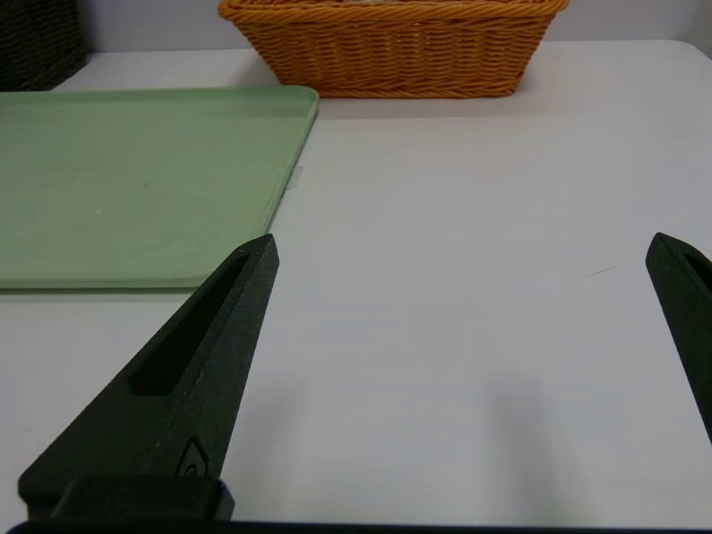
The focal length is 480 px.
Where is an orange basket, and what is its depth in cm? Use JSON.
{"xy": [364, 49], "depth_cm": 41.6}
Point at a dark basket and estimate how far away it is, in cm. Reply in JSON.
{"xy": [11, 39], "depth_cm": 45.7}
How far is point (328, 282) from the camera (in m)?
0.274
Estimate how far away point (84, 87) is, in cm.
51.6
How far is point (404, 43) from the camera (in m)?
0.407
